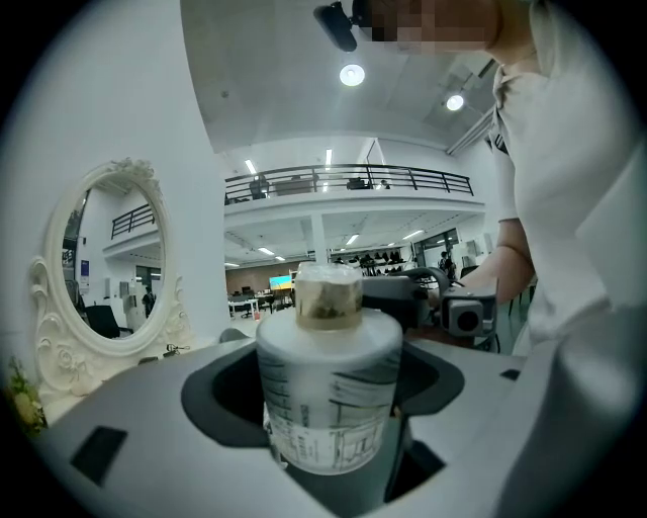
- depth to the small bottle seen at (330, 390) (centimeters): 5.9
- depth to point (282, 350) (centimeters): 6.9
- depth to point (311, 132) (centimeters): 340.3
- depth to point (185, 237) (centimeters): 63.1
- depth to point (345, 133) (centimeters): 346.1
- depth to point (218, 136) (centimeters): 298.5
